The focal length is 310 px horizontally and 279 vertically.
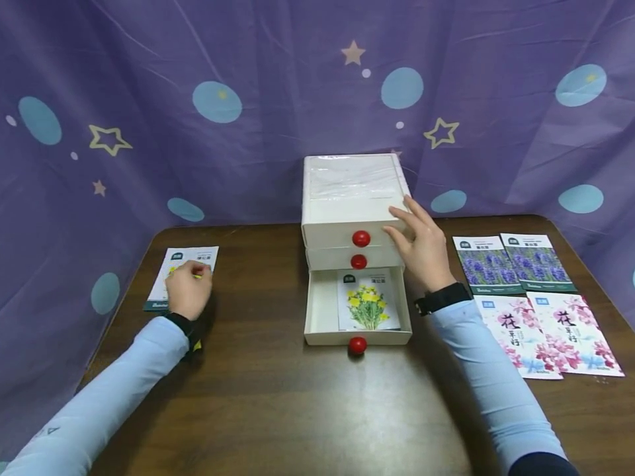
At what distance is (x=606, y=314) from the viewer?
0.561 m

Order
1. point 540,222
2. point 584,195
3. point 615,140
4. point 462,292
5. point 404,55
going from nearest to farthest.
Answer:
point 462,292 → point 404,55 → point 615,140 → point 584,195 → point 540,222

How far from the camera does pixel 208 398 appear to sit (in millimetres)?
526

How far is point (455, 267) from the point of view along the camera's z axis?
2.151 ft

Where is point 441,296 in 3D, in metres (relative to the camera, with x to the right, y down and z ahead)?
(0.168, 0.087, 0.405)

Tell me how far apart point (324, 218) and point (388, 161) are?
20.4 cm

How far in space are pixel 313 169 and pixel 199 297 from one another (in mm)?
315

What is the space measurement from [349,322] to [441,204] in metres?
0.378

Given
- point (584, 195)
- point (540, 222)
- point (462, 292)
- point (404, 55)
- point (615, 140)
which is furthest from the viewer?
point (540, 222)

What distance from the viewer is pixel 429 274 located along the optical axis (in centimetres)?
43.0

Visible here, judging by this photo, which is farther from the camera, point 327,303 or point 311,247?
point 327,303

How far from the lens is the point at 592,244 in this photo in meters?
0.711

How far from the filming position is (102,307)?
1.989ft

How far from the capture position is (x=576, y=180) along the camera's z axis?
2.085 ft

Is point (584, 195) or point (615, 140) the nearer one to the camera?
point (615, 140)

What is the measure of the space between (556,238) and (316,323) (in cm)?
61.3

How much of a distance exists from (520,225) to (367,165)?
0.463 meters

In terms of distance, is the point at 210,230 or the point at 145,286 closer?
the point at 145,286

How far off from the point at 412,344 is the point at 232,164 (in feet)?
1.660

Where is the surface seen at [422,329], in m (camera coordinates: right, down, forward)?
(0.198, 0.191, 0.566)

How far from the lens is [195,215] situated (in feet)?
2.600

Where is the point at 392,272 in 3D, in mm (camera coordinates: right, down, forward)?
(162, 83, 657)

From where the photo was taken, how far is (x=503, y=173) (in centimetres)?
64.9
